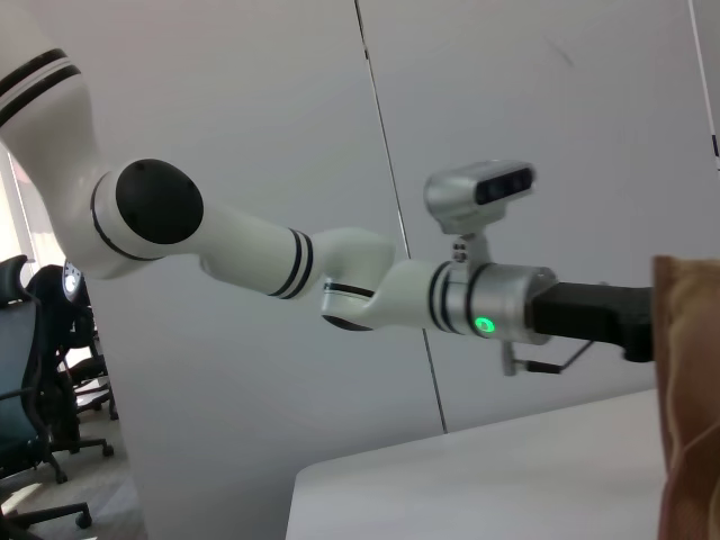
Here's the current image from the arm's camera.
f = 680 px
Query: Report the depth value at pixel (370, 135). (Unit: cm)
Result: It's roughly 82.8 centimeters from the lens.
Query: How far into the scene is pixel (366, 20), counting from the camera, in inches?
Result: 32.1 inches from the camera.
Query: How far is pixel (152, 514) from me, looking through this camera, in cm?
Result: I'd say 85.4 centimeters.
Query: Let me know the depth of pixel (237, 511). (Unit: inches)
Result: Approximately 33.9 inches.
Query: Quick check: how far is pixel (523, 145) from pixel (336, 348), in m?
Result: Approximately 0.342 meters.
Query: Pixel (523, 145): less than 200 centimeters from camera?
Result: Yes.
